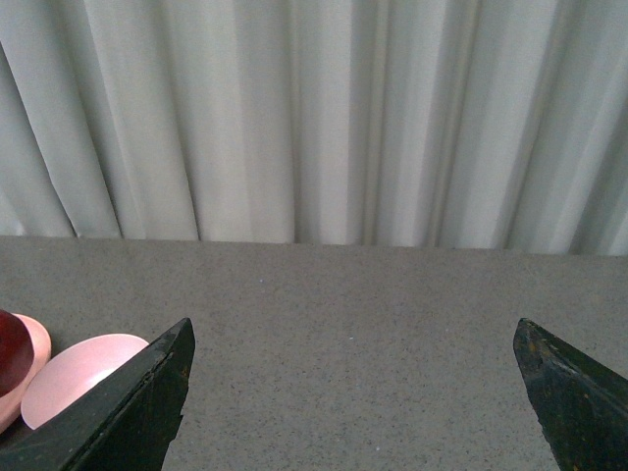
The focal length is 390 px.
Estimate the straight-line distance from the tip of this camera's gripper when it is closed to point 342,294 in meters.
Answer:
0.475

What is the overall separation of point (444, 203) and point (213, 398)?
1.631 ft

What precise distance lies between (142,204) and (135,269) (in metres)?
0.114

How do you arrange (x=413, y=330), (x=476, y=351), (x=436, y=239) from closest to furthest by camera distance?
(x=476, y=351) → (x=413, y=330) → (x=436, y=239)

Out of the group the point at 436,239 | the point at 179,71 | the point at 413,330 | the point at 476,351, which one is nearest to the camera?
the point at 476,351

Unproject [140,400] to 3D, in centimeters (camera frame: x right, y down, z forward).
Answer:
(-3.3, 3.1, 7.4)

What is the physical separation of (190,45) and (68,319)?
0.416 m

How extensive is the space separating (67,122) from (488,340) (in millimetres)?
678

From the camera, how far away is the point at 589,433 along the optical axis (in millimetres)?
76

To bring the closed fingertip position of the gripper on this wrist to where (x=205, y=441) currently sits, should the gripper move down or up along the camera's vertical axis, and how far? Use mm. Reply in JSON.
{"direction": "down", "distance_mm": 174}

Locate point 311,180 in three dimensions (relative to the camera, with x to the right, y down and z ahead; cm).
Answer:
(-0.5, -10.0, 65.3)

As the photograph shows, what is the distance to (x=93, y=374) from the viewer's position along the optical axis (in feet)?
1.410

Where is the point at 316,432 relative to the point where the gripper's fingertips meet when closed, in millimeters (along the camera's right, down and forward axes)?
(-6, 168, 285)

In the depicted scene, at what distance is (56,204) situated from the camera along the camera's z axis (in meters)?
0.682

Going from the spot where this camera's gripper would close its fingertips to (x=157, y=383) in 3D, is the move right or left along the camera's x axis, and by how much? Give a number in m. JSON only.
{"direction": "left", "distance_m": 0.040}

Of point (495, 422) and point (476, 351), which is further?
point (476, 351)

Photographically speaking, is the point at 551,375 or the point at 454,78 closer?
the point at 551,375

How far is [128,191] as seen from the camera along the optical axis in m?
0.669

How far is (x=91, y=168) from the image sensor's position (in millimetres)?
640

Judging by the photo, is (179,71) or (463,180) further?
(463,180)

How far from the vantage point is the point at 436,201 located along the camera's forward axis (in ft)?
2.240

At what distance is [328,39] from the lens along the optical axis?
1.742 feet

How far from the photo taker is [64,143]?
0.603 meters

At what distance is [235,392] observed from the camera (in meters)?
0.427

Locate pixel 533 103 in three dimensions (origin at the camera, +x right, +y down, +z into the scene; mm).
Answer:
(318, -199, 563)

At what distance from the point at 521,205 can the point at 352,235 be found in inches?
12.03

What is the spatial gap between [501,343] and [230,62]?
1.705 feet
